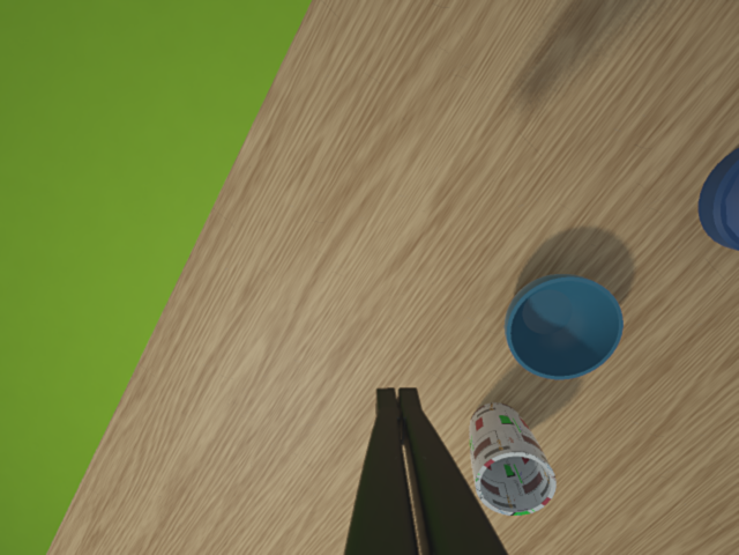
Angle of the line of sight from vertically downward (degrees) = 17
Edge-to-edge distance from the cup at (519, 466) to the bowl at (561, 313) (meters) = 0.053
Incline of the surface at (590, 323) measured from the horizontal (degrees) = 53
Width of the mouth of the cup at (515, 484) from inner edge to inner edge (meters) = 0.058
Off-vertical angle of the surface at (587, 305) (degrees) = 41
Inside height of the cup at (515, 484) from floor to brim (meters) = 0.074
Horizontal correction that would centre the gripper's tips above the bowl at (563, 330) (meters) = 0.136
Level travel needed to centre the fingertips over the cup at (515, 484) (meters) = 0.178
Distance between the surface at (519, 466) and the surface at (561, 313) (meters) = 0.152
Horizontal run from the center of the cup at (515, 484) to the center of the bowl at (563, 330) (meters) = 0.130
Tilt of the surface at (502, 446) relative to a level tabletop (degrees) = 90
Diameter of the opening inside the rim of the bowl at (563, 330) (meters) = 0.085
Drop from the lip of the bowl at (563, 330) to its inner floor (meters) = 0.040
